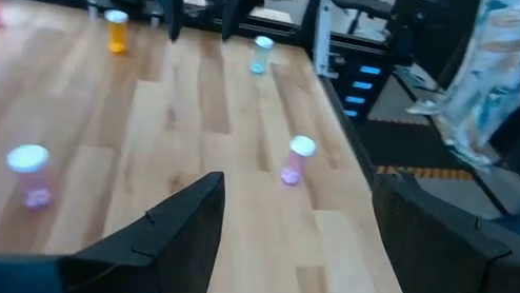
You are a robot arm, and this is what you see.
To bring the tool in line with the cap at (27, 157), nudge it left.
The Euclidean distance from the gripper fingertips to the pink bottle at (301, 144) is 286 mm.
